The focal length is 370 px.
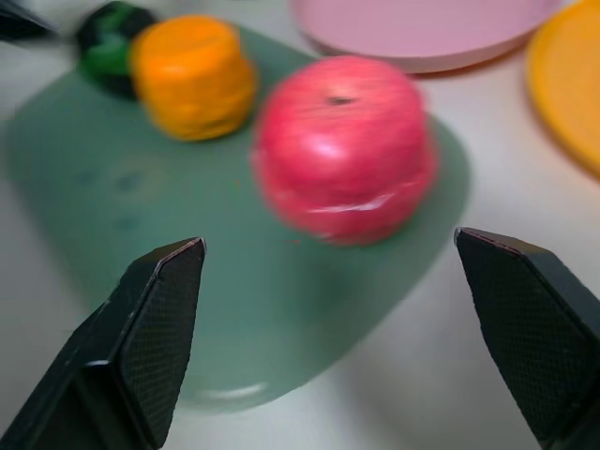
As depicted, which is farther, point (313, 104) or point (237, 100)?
point (237, 100)

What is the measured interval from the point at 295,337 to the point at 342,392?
29 millimetres

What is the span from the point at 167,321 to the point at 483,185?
0.170 meters

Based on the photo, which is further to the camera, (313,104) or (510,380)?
(313,104)

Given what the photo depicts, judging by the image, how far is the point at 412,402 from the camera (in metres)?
0.136

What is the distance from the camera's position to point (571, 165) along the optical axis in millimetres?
185

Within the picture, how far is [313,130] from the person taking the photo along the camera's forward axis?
13.1 cm

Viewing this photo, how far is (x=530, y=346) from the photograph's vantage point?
0.229ft

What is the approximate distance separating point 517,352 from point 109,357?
75 mm

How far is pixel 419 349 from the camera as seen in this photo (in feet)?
0.484

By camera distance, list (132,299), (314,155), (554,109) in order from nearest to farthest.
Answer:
(132,299) < (314,155) < (554,109)

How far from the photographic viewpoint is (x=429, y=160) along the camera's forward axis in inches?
5.62

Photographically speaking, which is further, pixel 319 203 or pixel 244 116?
pixel 244 116

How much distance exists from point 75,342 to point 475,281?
8.6cm

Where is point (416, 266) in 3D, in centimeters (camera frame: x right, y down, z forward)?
(5.4, 1.9, 16.5)

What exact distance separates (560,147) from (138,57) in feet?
0.754

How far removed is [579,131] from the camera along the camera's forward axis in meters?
0.187

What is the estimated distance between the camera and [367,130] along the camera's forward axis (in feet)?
0.416

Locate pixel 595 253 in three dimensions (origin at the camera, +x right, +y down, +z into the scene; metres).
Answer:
(0.130, 0.013, 0.158)

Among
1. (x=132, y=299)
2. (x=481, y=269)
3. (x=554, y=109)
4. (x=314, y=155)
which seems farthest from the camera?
(x=554, y=109)

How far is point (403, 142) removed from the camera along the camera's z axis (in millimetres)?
130

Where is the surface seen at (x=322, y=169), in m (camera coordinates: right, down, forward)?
(0.010, -0.019, 0.130)
